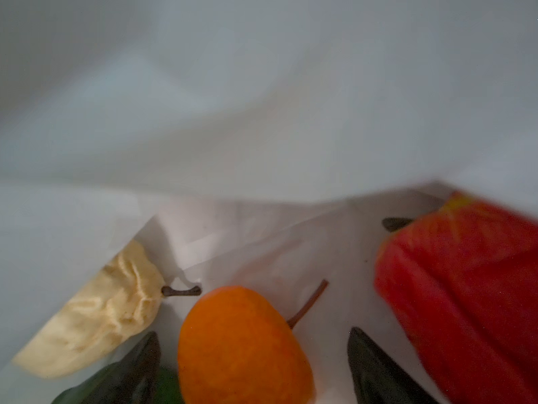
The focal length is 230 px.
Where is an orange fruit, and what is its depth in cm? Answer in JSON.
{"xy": [243, 349], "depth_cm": 7.5}
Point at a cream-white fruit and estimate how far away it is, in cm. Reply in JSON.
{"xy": [104, 322], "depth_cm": 10.8}
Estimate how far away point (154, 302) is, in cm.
12.5
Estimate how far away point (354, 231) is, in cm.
10.8
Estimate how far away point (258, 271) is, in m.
0.125
